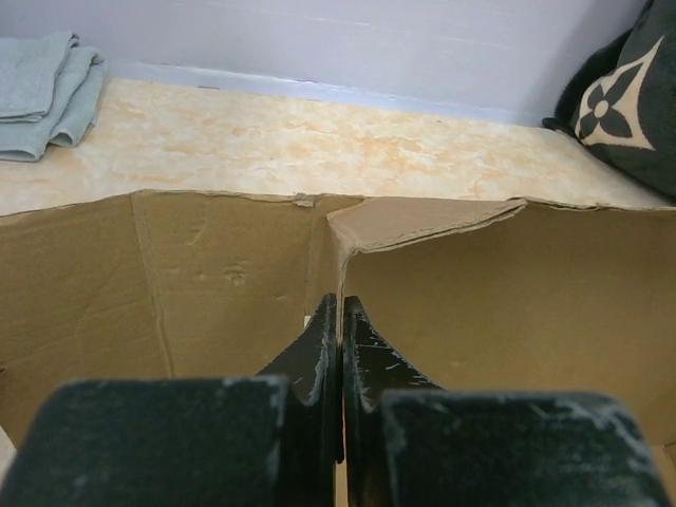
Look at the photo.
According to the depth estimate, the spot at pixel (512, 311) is 192 millimetres from the camera.
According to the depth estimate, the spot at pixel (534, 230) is 169 millimetres from the camera.
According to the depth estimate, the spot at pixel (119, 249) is 151 millimetres from the camera.
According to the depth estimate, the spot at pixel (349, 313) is 123 millimetres from the camera.
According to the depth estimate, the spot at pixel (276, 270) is 169 millimetres from the camera.
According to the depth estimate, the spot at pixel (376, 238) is 124 millimetres from the camera.
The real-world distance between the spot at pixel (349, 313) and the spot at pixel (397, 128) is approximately 440 millimetres.
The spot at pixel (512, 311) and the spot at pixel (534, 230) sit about 43 millimetres from each other.
